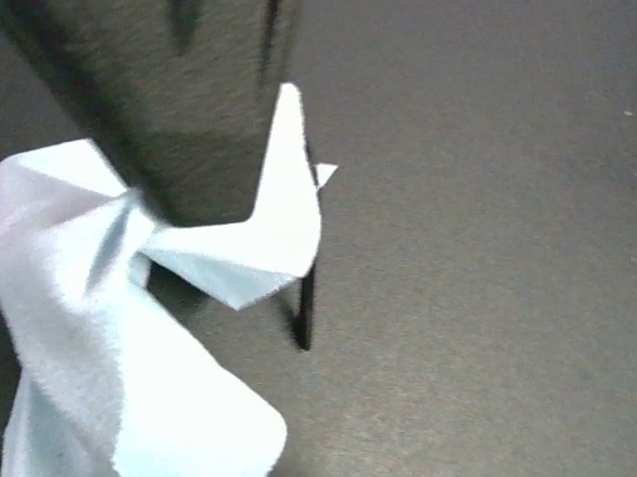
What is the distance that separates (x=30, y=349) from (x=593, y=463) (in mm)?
149

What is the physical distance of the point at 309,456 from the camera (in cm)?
13.1

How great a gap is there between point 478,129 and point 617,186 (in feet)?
0.17

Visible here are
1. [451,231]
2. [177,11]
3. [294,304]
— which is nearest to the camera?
[177,11]

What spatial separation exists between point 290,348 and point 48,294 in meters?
0.08

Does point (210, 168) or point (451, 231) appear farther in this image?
point (451, 231)

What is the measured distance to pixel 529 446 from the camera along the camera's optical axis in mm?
151

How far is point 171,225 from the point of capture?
6.3 cm

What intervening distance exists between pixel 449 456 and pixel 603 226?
3.76 inches

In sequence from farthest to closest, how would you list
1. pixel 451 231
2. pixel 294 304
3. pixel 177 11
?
pixel 451 231, pixel 294 304, pixel 177 11

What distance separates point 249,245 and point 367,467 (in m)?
0.08

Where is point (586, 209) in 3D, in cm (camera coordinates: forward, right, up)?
(18.9, 8.6, 1.0)

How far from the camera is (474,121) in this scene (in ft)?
0.61

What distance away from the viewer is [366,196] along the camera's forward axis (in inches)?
6.40

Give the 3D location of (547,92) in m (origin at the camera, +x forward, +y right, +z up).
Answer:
(0.204, 0.080, 0.052)

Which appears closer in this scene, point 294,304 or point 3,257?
point 3,257

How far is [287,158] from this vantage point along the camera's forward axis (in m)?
0.08

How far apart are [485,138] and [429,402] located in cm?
8.9

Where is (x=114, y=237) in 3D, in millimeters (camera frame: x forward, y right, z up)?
(59, -23, 0)

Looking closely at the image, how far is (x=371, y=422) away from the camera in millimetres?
139

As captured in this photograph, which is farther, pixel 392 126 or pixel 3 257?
pixel 392 126

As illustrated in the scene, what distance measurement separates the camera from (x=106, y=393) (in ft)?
0.22

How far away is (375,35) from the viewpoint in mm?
187
